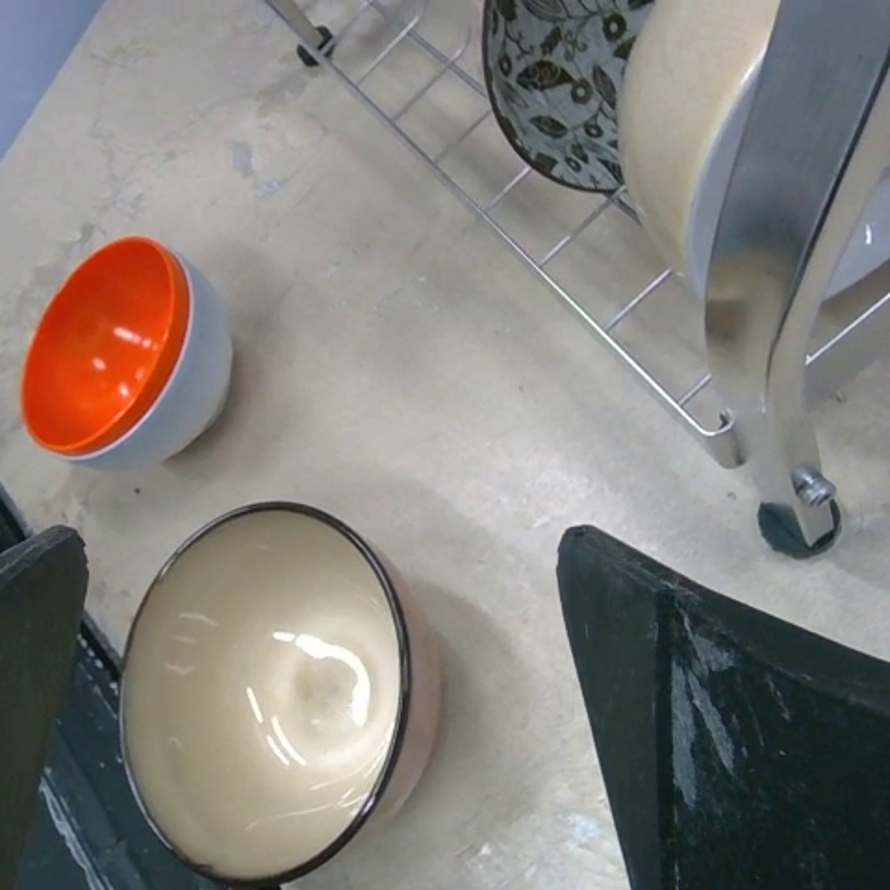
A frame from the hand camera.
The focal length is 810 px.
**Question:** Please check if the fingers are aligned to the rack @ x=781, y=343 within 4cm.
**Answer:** no

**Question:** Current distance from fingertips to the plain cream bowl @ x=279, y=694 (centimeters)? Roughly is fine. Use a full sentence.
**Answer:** Measured from the fingertips, the plain cream bowl @ x=279, y=694 is 22cm away.

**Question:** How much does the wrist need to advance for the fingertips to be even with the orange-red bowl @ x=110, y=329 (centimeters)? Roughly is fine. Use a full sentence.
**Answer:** To be level with the orange-red bowl @ x=110, y=329, the gripper must still advance 23cm.

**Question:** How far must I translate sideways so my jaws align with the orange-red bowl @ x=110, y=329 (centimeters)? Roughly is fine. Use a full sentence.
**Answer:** The lateral offset of the orange-red bowl @ x=110, y=329 from the gripper fingertips is 11cm to the left.

